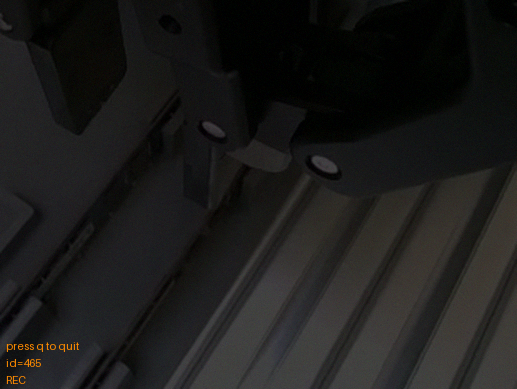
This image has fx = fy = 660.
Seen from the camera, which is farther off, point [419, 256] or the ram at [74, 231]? Point [419, 256].
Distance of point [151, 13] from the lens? 3.4in.
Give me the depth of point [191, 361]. 9.5in.
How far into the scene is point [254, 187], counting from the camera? 10.3in.
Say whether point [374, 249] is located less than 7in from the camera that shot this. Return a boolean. False
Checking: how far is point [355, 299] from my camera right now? 10.1in.
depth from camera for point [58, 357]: 9.1in.
